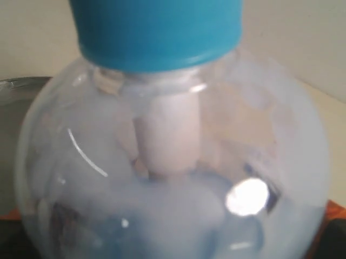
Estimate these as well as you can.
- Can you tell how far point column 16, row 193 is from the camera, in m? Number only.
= 0.242
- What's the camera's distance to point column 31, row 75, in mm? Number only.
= 376
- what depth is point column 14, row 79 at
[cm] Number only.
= 35.5
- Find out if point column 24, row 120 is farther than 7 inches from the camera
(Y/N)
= Y.
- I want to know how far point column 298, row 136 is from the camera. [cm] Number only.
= 35.3
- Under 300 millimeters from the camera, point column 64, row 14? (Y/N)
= N.
